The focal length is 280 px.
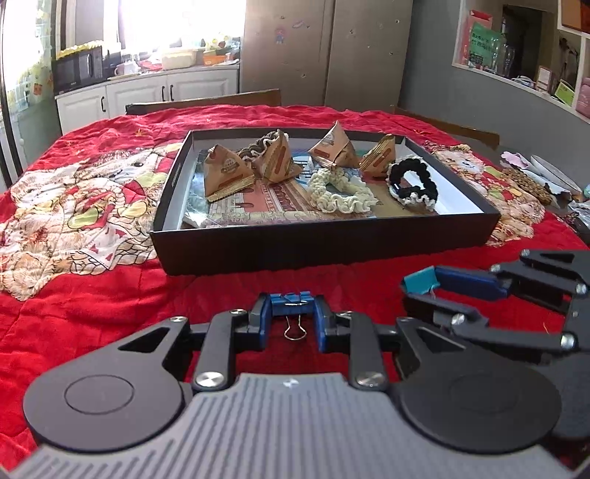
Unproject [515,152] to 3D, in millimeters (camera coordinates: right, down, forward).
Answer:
(840, -307, 743)

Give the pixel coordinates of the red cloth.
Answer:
(110, 313)

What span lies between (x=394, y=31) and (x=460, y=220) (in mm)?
1527

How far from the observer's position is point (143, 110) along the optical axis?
0.65 meters

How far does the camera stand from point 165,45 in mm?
1586

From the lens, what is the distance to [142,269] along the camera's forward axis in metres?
0.19

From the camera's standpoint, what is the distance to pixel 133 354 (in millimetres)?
66

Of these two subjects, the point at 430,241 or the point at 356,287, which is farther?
the point at 430,241

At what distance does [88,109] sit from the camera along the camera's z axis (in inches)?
53.38

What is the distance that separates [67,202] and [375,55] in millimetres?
1556

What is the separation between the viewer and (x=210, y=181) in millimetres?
258

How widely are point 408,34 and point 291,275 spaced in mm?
1666

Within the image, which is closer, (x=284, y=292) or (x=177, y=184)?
(x=284, y=292)

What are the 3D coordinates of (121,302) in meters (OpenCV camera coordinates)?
(-0.121, 0.049, 0.164)

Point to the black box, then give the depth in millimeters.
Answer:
[325,243], 196 millimeters

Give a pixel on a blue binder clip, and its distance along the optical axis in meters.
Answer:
(292, 299), 0.134 meters

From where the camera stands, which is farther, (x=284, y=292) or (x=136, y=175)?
(x=136, y=175)

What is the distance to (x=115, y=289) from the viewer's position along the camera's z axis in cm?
17.2

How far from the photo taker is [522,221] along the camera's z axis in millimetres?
305

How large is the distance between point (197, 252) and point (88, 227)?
150 millimetres
